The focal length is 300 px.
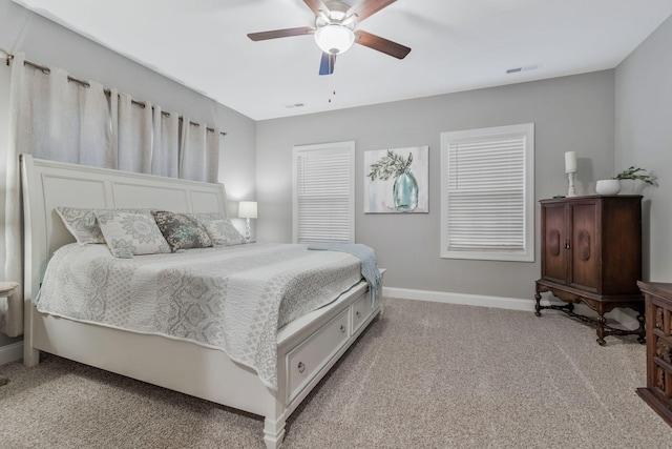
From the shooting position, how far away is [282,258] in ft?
7.27

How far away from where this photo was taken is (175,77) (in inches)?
133

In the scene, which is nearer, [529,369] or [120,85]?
[529,369]

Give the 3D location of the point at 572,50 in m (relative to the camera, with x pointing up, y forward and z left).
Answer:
(1.61, 2.80, -2.20)

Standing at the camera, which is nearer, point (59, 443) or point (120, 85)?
point (59, 443)

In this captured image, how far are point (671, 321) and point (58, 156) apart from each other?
14.2 ft

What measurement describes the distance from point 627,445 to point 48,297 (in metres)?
3.38

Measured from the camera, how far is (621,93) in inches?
119

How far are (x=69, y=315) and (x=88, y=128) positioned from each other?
1.61m

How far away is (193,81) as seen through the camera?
3.46 meters

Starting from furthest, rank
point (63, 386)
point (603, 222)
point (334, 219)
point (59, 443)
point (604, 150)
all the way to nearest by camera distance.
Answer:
point (334, 219) → point (604, 150) → point (603, 222) → point (63, 386) → point (59, 443)

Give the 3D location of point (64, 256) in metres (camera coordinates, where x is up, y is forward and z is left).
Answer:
(-0.21, 2.04, 1.84)

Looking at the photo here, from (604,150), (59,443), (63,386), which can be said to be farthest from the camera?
(604,150)

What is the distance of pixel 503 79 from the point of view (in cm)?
339

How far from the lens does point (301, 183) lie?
4.60m

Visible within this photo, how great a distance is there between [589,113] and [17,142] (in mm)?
5145

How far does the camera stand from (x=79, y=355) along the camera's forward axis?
6.48 ft

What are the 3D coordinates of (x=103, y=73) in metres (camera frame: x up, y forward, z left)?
(1.40, 2.79, 2.15)

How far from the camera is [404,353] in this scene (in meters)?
2.34

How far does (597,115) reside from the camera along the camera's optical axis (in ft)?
10.5

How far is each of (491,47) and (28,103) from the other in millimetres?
3823

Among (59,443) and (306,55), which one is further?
(306,55)

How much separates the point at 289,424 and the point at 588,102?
4.11 meters
